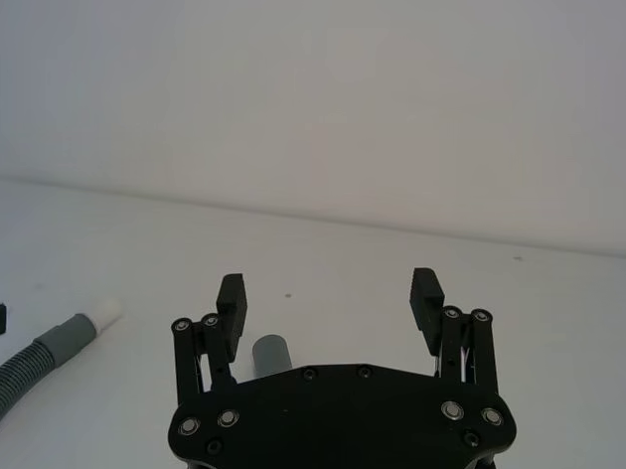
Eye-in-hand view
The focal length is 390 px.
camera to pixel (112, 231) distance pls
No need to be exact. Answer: 465 mm
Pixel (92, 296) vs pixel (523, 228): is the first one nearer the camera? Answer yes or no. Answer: yes
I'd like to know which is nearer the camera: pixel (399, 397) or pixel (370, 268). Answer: pixel (399, 397)
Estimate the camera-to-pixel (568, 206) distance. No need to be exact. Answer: 395 mm
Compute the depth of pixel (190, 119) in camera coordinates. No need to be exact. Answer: 476 mm
